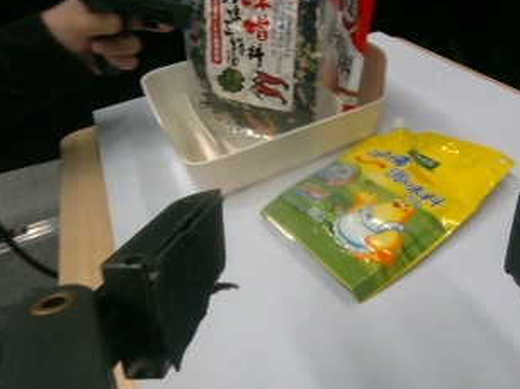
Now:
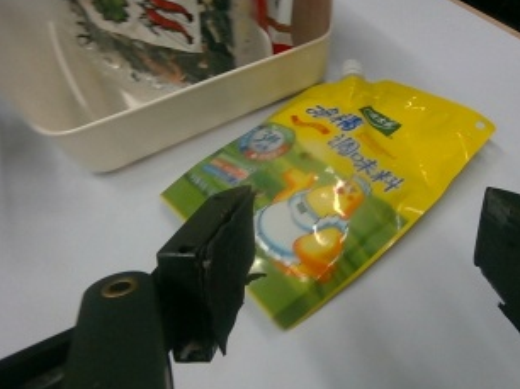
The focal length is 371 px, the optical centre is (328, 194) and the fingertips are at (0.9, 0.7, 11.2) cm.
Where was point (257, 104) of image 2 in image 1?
[327, 149]
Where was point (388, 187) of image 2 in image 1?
[433, 204]
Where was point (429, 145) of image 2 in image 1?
[463, 176]
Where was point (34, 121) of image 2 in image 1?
[180, 154]
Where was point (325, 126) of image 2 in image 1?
[382, 163]
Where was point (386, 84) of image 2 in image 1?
[427, 134]
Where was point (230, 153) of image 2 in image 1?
[312, 181]
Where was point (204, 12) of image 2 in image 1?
[297, 83]
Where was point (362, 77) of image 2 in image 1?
[408, 129]
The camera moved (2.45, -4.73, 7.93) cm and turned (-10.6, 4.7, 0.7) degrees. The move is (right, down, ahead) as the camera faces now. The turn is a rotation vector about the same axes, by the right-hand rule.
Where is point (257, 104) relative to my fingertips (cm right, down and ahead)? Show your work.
Match in image 1: (327, 149)
Lens distortion: small
With the camera's turn undone = (327, 149) rotated by (10.6, -4.7, -0.7) degrees = (295, 77)
Shift in x = 295 − 257 = 38 px
Pixels from centre = 295 − 328 = -33 px
Depth = (focal length × move right − pixels from centre × move ahead) ÷ shift = (371 × 2.45 − (-33) × 7.93) ÷ 38 = (908.95 − (-261.69)) ÷ 38 = 1170.64 ÷ 38 = 30.8 cm
Right of the camera = (x − centre x) × depth ÷ focal length = (257 − 328) × 30.8 ÷ 371 = -5.9 cm
Down from the camera = (y − centre y) × depth ÷ focal length = (104 − 194) × 30.8 ÷ 371 = -7.5 cm
Offset = (right, down, depth) − fingertips = (-5.9, -7.5, 30.8) − (0.9, 0.7, 11.2) = (-6.8, -8.2, 19.6) cm
Between the fingers? no
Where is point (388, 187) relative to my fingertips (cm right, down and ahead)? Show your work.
Match in image 1: (433, 204)
Lens distortion: small
With the camera's turn undone = (433, 204) rotated by (10.6, -4.7, -0.7) degrees = (402, 134)
Shift in y = 134 − 187 = -53 px
Pixels from centre = 134 − 194 = -60 px
Depth = (focal length × move down − pixels from centre × move ahead) ÷ shift = (371 × (-4.73) − (-60) × 7.93) ÷ (-53) = (-1754.83 − (-475.8)) ÷ (-53) = -1279.03 ÷ (-53) = 24.1 cm
Right of the camera = (x − centre x) × depth ÷ focal length = (388 − 328) × 24.1 ÷ 371 = 3.9 cm
Down from the camera = (y − centre y) × depth ÷ focal length = (187 − 194) × 24.1 ÷ 371 = -0.5 cm
Offset = (right, down, depth) − fingertips = (3.9, -0.5, 24.1) − (0.9, 0.7, 11.2) = (3.0, -1.2, 12.9) cm
Between the fingers? no
